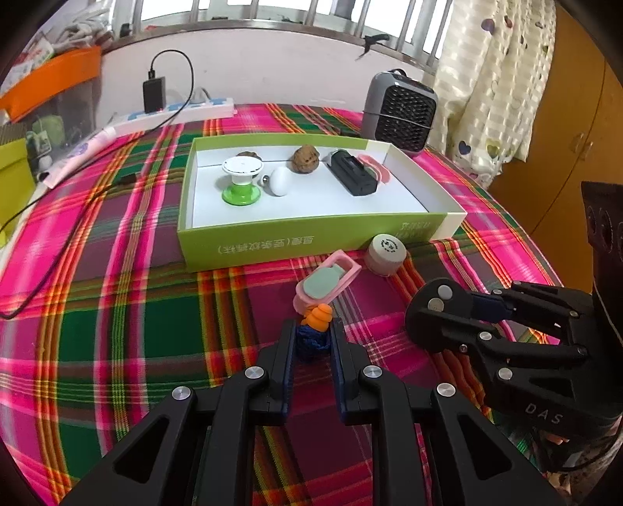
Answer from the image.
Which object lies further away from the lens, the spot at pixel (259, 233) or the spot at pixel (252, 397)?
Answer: spot at pixel (259, 233)
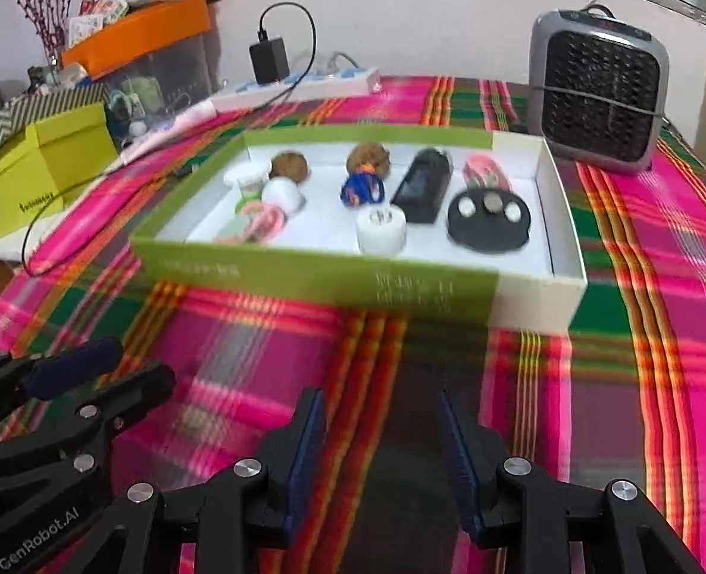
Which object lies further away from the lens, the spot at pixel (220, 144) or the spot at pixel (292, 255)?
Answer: spot at pixel (220, 144)
